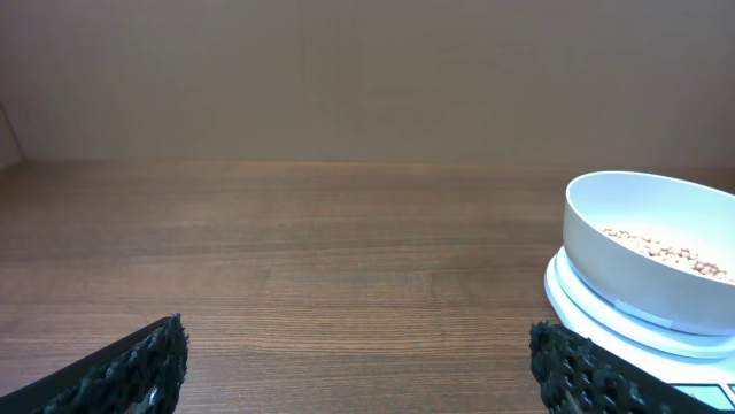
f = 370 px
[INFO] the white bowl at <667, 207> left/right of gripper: right
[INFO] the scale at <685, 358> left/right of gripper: right
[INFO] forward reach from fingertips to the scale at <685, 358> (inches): 4.8
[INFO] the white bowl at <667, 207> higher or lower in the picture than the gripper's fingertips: higher
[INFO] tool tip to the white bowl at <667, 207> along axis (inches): 9.8
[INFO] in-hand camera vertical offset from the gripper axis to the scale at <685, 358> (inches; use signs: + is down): 5.6
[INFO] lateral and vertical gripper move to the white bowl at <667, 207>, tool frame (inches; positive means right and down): 11.3, 3.3
